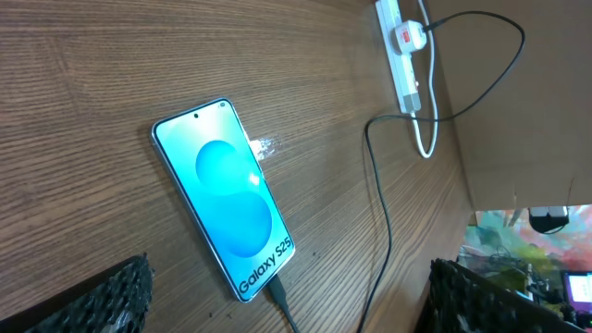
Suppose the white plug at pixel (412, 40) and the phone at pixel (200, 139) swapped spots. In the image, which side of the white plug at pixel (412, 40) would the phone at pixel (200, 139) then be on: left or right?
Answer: right
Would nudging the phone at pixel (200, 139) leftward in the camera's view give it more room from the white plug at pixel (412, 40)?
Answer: yes
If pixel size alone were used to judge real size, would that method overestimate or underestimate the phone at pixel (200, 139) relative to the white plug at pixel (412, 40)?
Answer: overestimate
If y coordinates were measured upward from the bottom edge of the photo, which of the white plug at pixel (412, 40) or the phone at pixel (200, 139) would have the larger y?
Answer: the white plug
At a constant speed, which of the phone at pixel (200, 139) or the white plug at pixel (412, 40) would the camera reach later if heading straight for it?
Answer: the white plug
